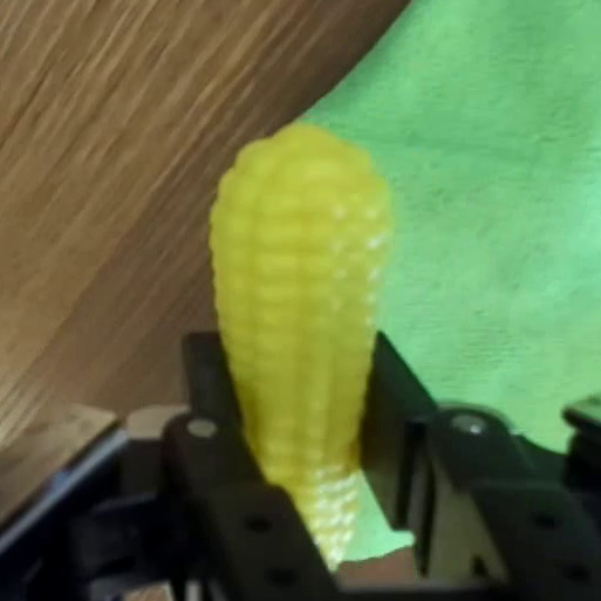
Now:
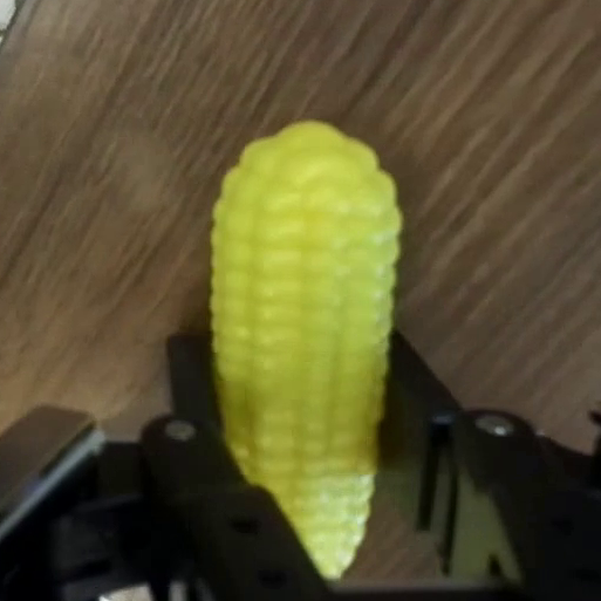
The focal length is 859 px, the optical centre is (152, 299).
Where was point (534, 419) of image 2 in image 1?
on the gripper
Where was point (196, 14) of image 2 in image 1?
out of view
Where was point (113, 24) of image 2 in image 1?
out of view
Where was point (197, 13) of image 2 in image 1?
out of view
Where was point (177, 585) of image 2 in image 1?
on the gripper
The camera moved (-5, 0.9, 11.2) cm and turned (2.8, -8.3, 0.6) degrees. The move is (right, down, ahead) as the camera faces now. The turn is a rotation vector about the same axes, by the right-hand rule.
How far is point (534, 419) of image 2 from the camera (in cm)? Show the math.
Match in image 1: it moves with the camera, so can't triangulate
Depth by eye ≈ 14.2 cm
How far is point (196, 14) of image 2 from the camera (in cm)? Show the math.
Match in image 1: out of view, so can't triangulate
Depth by eye ≈ 16.1 cm
